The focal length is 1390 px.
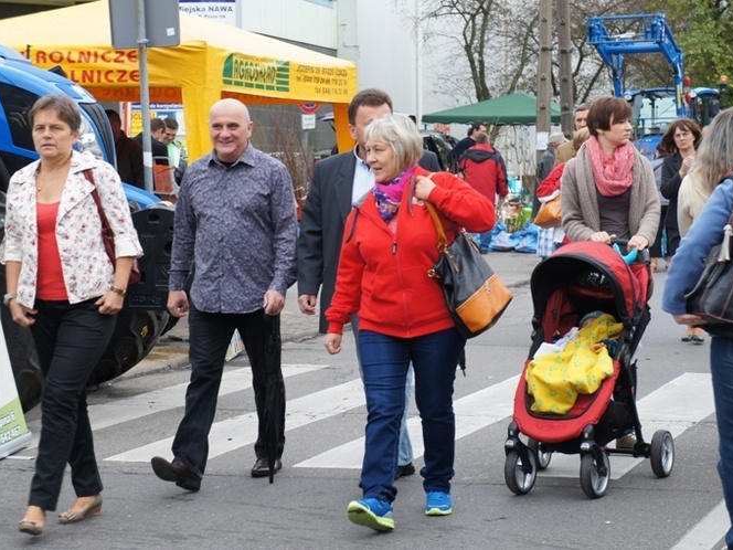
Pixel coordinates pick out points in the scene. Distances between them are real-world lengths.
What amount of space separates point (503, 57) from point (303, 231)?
135ft

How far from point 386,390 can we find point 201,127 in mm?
7885

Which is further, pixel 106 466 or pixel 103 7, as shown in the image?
pixel 103 7

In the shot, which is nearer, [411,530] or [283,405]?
[411,530]

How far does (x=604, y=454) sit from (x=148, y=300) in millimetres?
3363

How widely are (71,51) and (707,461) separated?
8789 millimetres

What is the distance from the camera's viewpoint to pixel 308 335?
13.1 meters

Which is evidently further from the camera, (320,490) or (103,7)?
(103,7)

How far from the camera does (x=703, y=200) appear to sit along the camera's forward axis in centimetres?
787

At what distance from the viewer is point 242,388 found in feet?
32.9

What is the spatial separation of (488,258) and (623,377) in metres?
14.8

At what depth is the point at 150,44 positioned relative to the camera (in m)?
12.1

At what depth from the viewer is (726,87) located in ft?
125

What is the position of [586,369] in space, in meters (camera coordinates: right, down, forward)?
(1.01, 0.43, 6.36)

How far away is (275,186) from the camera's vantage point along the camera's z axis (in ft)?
21.8

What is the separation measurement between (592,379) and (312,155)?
1586 cm

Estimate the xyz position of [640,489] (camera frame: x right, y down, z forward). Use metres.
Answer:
(1.29, 1.01, 6.54)

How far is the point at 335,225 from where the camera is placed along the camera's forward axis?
660 centimetres

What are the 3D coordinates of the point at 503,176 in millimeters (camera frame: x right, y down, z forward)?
(2141, -1539, 21659)

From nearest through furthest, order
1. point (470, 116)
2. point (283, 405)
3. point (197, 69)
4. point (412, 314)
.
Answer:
point (412, 314) < point (283, 405) < point (197, 69) < point (470, 116)

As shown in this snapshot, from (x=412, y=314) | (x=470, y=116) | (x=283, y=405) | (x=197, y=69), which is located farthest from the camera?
(x=470, y=116)

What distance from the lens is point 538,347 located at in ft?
21.9

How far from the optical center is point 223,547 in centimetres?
575
